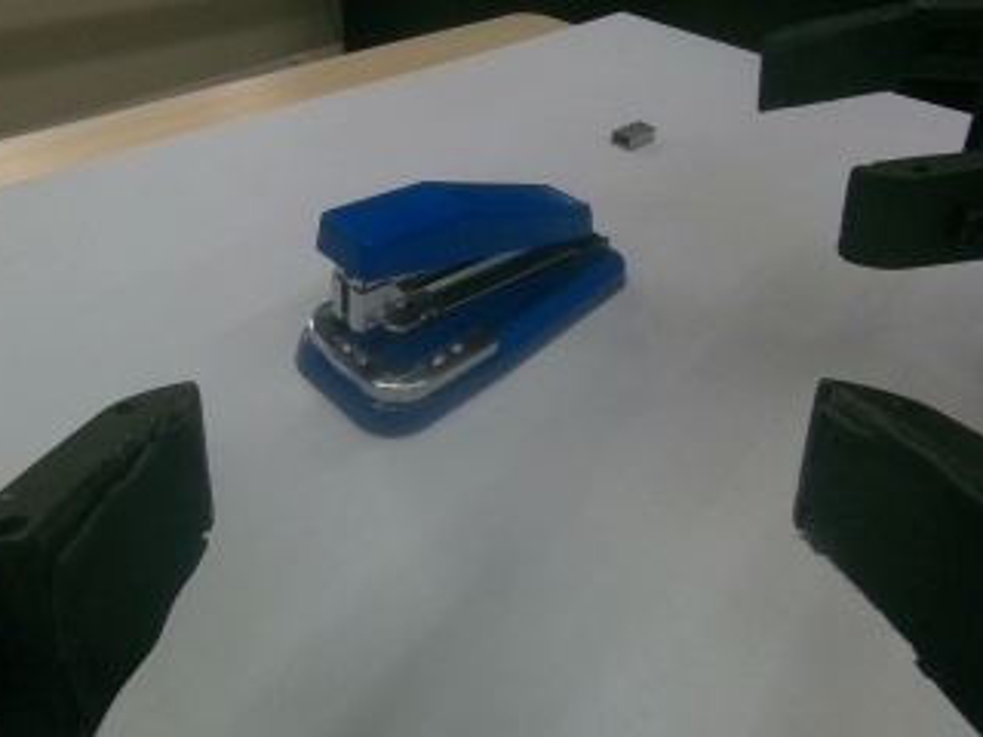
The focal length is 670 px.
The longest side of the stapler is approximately eleven centimetres.
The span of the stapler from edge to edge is seven centimetres.
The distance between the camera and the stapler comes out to twenty-three centimetres.
